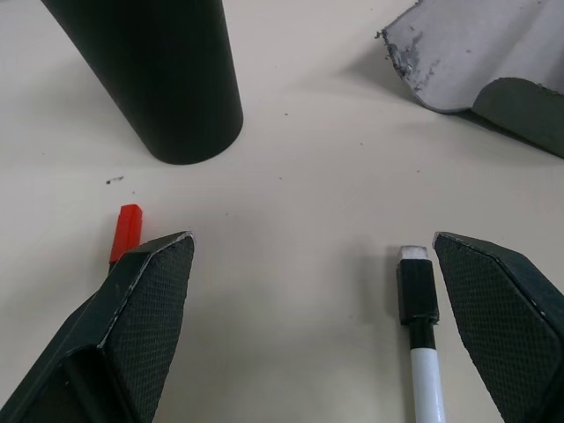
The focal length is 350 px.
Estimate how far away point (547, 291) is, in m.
0.07
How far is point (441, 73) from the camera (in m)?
0.21
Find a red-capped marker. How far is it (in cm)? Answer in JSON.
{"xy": [126, 232], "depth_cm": 16.1}
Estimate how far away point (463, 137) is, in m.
0.18
